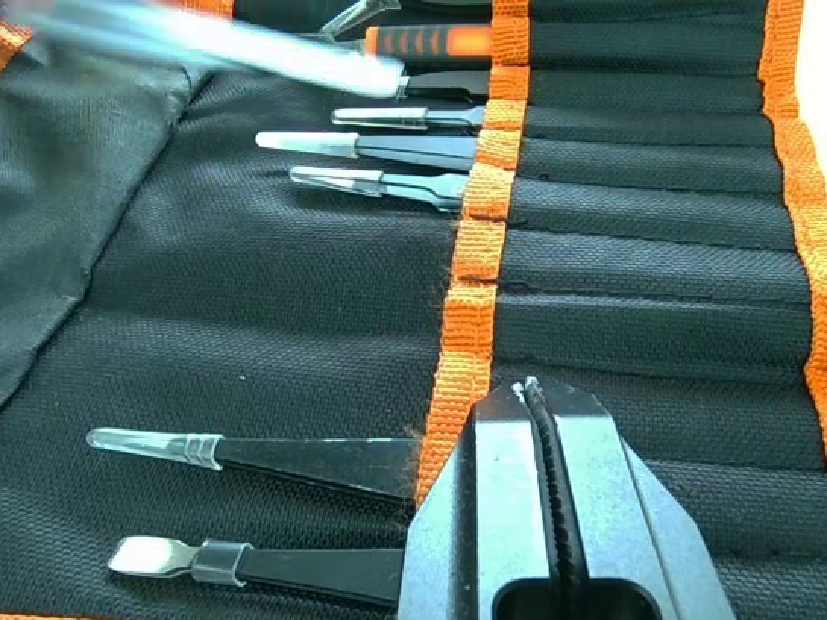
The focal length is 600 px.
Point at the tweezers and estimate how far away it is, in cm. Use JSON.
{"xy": [443, 152], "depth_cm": 14.2}
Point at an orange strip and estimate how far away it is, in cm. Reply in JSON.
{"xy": [460, 375], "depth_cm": 10.9}
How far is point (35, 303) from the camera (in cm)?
12.1
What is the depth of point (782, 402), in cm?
10.7
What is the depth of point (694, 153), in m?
0.14
